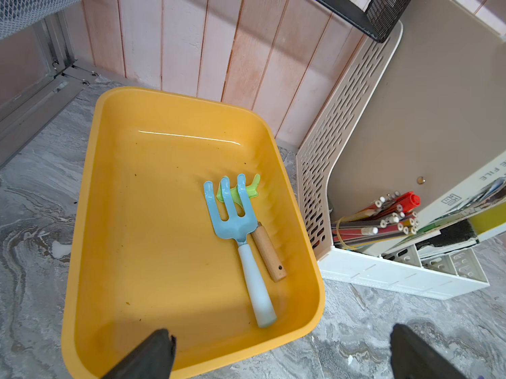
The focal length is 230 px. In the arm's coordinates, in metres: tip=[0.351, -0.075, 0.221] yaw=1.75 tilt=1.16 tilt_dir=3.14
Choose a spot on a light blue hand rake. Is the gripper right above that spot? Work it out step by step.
Light blue hand rake: pixel (235, 228)
Going straight down, the gripper lands at: (219, 365)
Gap right in the picture ~ 0.007 m
Gap up in the picture ~ 0.161 m
Picture right, in the arm's axes = (cos(yaw), sin(yaw)) = (cos(1.75), sin(1.75)) = (-0.178, 0.984)
Picture up, in the arm's axes = (-sin(yaw), cos(yaw)) = (-0.984, -0.178)
Move = gap right * picture right + gap up * picture up = 0.007 * (-0.178, 0.984) + 0.161 * (-0.984, -0.178) = (-0.160, -0.022) m
New position = tip + move = (0.351, -0.075) + (-0.160, -0.022) = (0.191, -0.097) m
Length of the move = sqrt((-0.160)**2 + (-0.022)**2) = 0.162 m
Lined up (within 0.02 m)? 0.162 >= 0.02, so no
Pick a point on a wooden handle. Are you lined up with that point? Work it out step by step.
Wooden handle: pixel (262, 239)
Going straight down, the gripper lands at: (219, 365)
Gap right in the picture ~ 0.047 m
Gap up in the picture ~ 0.150 m
Picture right, in the arm's axes = (cos(yaw), sin(yaw)) = (cos(1.75), sin(1.75)) = (-0.178, 0.984)
Picture up, in the arm's axes = (-sin(yaw), cos(yaw)) = (-0.984, -0.178)
Move = gap right * picture right + gap up * picture up = 0.047 * (-0.178, 0.984) + 0.150 * (-0.984, -0.178) = (-0.156, 0.020) m
New position = tip + move = (0.351, -0.075) + (-0.156, 0.020) = (0.195, -0.055) m
Length of the move = sqrt((-0.156)**2 + 0.020**2) = 0.157 m
Lined up (within 0.02 m)? 0.157 >= 0.02, so no
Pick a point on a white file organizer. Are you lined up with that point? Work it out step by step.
White file organizer: pixel (347, 266)
Going straight down, the gripper lands at: (219, 365)
Gap right in the picture ~ 0.168 m
Gap up in the picture ~ 0.117 m
Picture right, in the arm's axes = (cos(yaw), sin(yaw)) = (cos(1.75), sin(1.75)) = (-0.178, 0.984)
Picture up, in the arm's axes = (-sin(yaw), cos(yaw)) = (-0.984, -0.178)
Move = gap right * picture right + gap up * picture up = 0.168 * (-0.178, 0.984) + 0.117 * (-0.984, -0.178) = (-0.145, 0.144) m
New position = tip + move = (0.351, -0.075) + (-0.145, 0.144) = (0.206, 0.069) m
Length of the move = sqrt((-0.145)**2 + 0.144**2) = 0.204 m
Lined up (within 0.02 m)? 0.204 >= 0.02, so no
